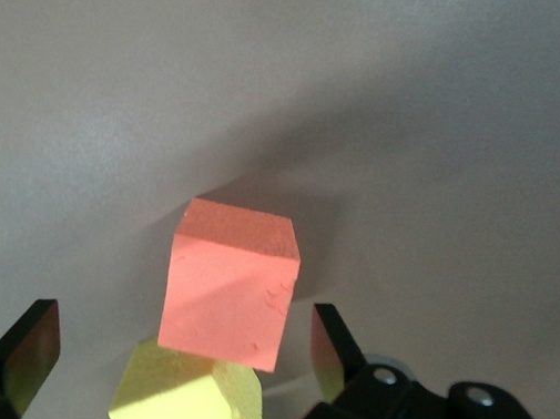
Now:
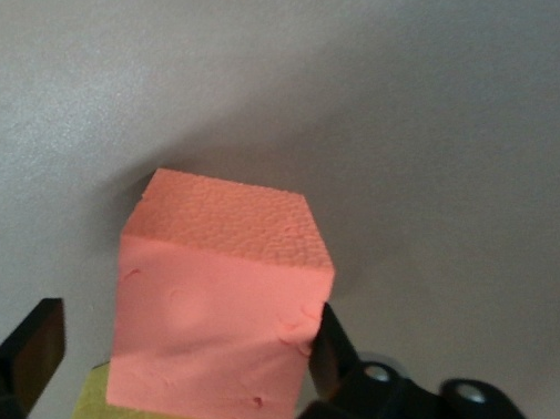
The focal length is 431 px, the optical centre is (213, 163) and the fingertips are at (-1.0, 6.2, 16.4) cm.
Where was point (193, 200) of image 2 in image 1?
[217, 218]
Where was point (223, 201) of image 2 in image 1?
[236, 219]
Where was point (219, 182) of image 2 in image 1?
[233, 208]
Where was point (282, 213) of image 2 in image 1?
[274, 228]
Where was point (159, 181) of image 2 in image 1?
[194, 206]
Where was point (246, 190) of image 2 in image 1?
[252, 213]
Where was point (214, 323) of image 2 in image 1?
[227, 291]
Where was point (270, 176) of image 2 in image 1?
[268, 206]
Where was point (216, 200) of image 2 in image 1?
[231, 218]
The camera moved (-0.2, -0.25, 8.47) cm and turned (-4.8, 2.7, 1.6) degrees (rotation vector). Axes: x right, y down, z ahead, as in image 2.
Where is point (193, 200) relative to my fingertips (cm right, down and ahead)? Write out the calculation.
Same point in image 1: (217, 218)
Lens distortion: small
With the camera's turn undone = (217, 218) rotated by (4.8, -2.7, -1.6) degrees = (198, 182)
Parallax in y = 182 - 200 = -18 px
Pixels from centre = 182 - 163 = 19 px
Depth = (focal length × move down - pixels from centre × move ahead) / parallax = (431 × (-0.25) - 19 × 8.47) / (-18) = (-107.75 - 160.93) / (-18) = -268.68 / (-18) = 14.9 cm
Right of the camera = (x - centre x) × depth / focal length = (193 - 213) × 14.9 / 431 = -0.7 cm
Down from the camera = (y - centre y) × depth / focal length = (200 - 163) × 14.9 / 431 = 1.3 cm
Offset = (right, down, depth) - fingertips = (-0.7, 1.3, 14.9) - (-1.0, 6.2, 16.4) = (0.3, -4.9, -1.5) cm
Is that point where the fingertips would close? no
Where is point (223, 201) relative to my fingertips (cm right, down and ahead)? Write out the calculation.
Same point in image 1: (236, 219)
Lens distortion: small
With the camera's turn undone = (236, 219) rotated by (4.8, -2.7, -1.6) degrees = (217, 182)
Parallax in y = 182 - 201 = -19 px
Pixels from centre = 182 - 163 = 19 px
Depth = (focal length × move down - pixels from centre × move ahead) / parallax = (431 × (-0.25) - 19 × 8.47) / (-19) = (-107.75 - 160.93) / (-19) = -268.68 / (-19) = 14.1 cm
Right of the camera = (x - centre x) × depth / focal length = (223 - 213) × 14.1 / 431 = 0.3 cm
Down from the camera = (y - centre y) × depth / focal length = (201 - 163) × 14.1 / 431 = 1.2 cm
Offset = (right, down, depth) - fingertips = (0.3, 1.2, 14.1) - (-1.0, 6.2, 16.4) = (1.3, -5.0, -2.3) cm
Is that point where the fingertips would close? no
